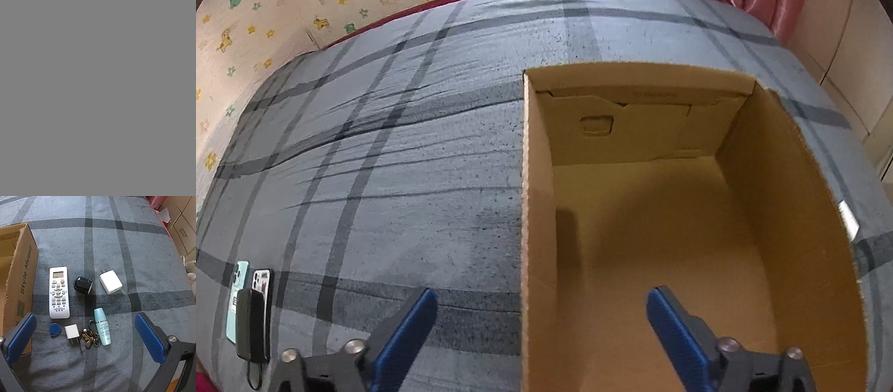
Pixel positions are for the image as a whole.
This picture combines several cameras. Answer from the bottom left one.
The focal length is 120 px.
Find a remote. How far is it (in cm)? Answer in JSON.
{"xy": [58, 293], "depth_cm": 28.1}
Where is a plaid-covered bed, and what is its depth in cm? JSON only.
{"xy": [108, 237], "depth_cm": 38.4}
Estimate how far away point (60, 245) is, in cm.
36.1
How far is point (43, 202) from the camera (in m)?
0.47
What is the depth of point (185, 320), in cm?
25.7
